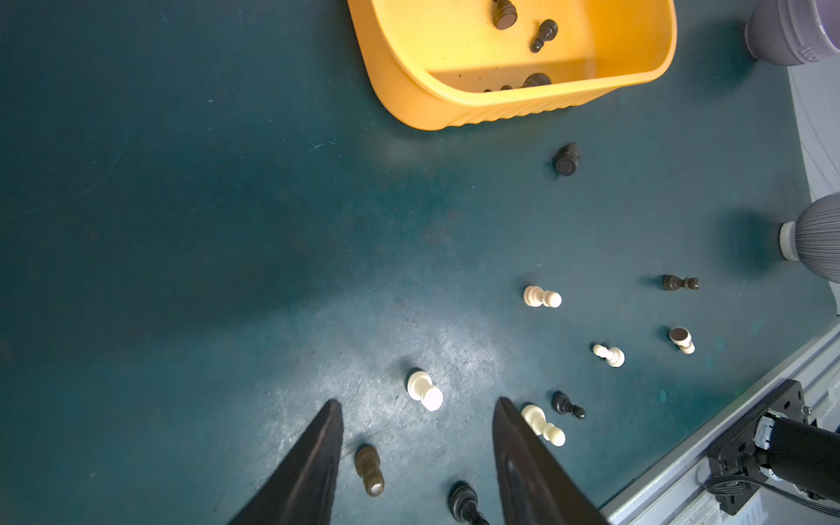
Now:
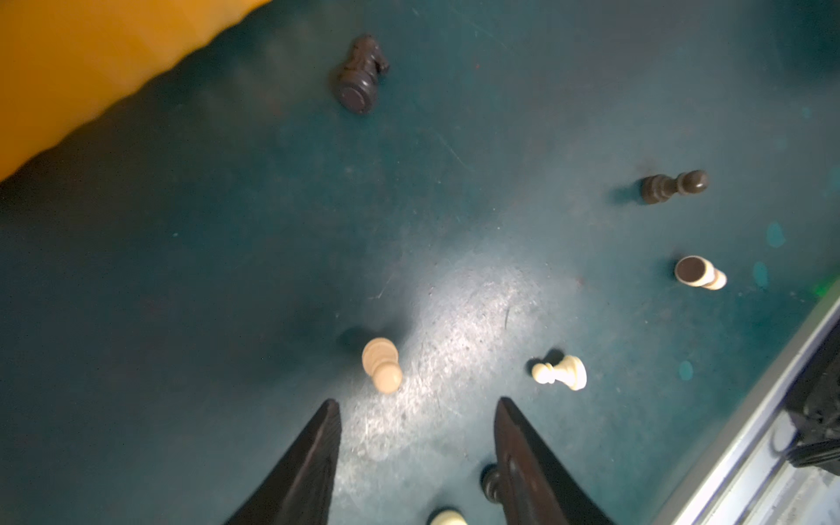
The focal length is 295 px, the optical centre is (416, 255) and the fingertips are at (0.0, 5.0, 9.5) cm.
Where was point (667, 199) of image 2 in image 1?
[676, 289]
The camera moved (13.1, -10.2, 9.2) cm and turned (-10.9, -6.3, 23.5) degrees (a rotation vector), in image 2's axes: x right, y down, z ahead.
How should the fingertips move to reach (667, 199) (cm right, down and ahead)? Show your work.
Match in image 1: (676, 289)
Lens distortion: small, but non-square pixels can throw off triangulation
Depth: about 16.3 cm
Right of the camera: about 14.0 cm
Down from the camera: about -2.9 cm
Offset = (right, down, depth) - fingertips = (14.0, -2.9, 16.3) - (0.0, 5.0, 9.5) = (14.0, -7.9, 6.8) cm
Would closing now pinch that exact spot? no
